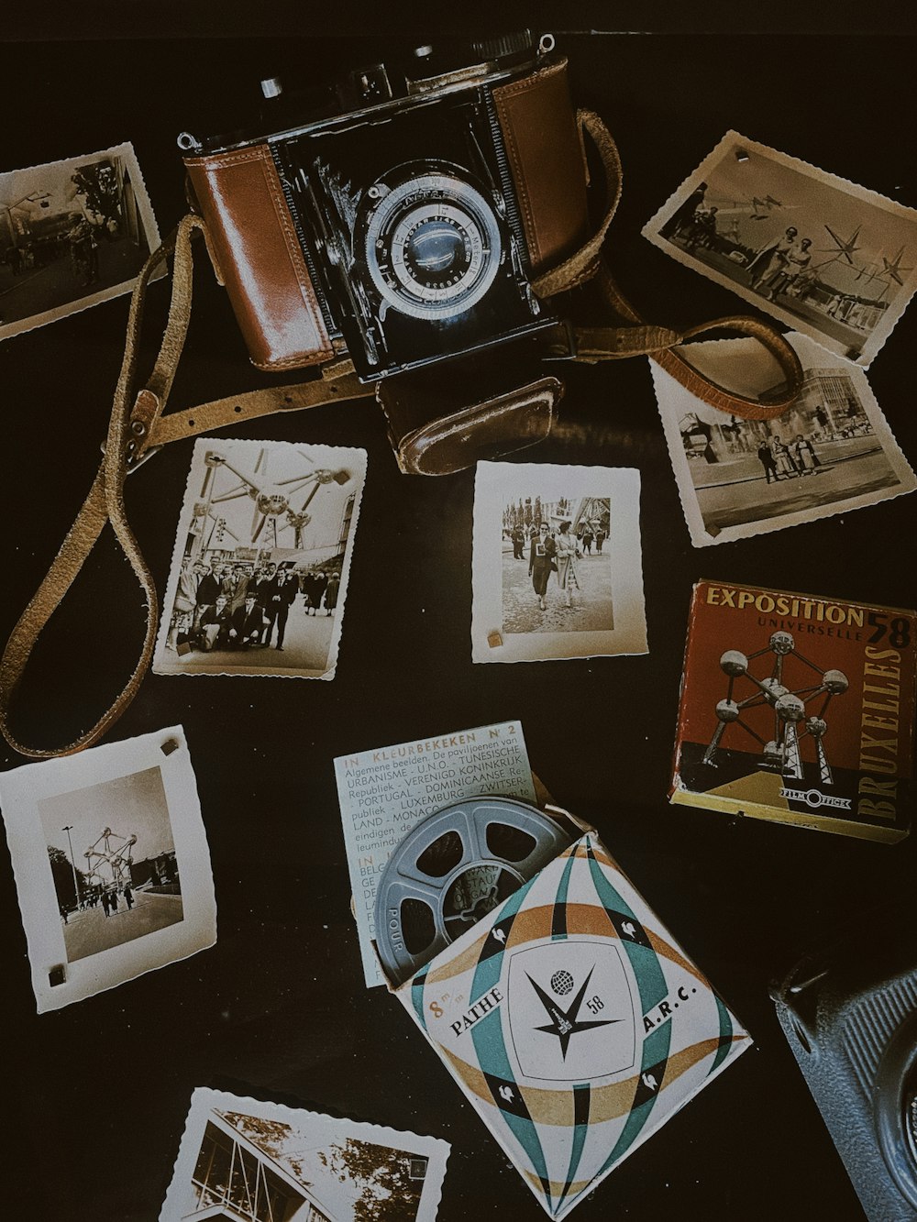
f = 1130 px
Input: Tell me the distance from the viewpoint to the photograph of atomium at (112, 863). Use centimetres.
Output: Around 40.8 cm.
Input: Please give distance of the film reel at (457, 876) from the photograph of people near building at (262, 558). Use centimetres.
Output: Around 13.6 cm.
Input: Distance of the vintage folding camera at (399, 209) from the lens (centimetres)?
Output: Around 37.4 cm.
